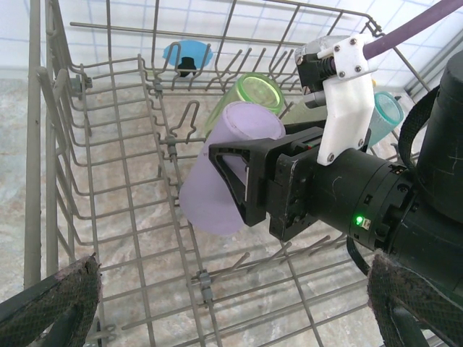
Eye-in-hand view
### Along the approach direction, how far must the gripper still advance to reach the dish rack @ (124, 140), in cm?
about 31.1 cm

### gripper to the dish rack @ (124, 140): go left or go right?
left

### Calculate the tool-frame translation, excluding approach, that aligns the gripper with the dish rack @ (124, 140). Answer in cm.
15.4 cm left; 7.0 cm down

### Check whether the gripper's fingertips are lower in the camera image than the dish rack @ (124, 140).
yes

